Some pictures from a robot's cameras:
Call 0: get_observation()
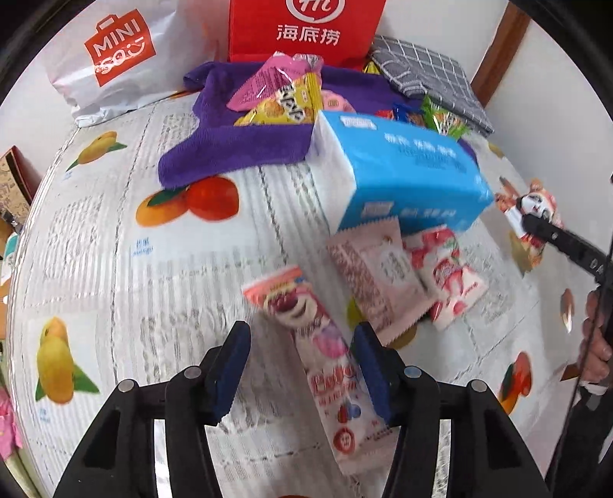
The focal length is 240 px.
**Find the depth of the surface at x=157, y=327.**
11.5 cm.

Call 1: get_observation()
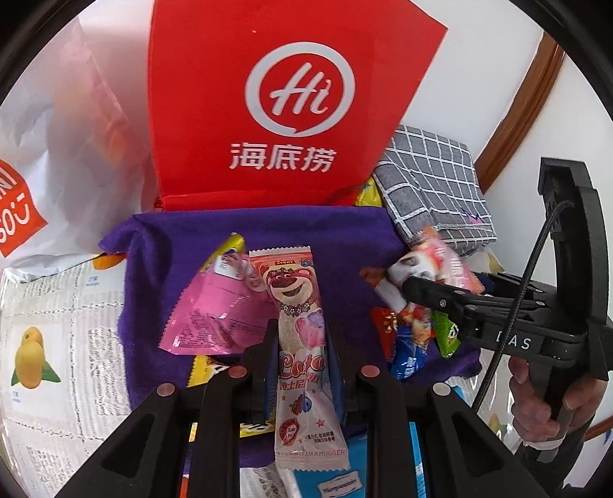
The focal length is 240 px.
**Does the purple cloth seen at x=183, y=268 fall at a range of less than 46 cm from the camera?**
Yep.

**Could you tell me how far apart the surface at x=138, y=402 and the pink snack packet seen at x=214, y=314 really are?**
8.4 cm.

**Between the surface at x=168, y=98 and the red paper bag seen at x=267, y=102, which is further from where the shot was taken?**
The red paper bag seen at x=267, y=102.

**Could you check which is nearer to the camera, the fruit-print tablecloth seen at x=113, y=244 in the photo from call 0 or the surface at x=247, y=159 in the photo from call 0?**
The fruit-print tablecloth seen at x=113, y=244 in the photo from call 0.

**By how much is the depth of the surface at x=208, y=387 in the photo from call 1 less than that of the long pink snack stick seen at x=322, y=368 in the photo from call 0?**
3.1 cm.

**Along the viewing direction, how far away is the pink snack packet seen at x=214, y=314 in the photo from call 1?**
12.7 cm.

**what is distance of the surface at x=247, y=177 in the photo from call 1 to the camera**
20.6 cm.

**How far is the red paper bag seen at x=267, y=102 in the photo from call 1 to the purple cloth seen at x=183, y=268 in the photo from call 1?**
15.9 cm.

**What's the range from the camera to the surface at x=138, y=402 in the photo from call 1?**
9.8 cm.

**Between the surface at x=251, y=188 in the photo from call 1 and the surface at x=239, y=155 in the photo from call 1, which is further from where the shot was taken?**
The surface at x=251, y=188 in the photo from call 1.

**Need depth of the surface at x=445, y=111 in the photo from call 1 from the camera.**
34.1 cm.

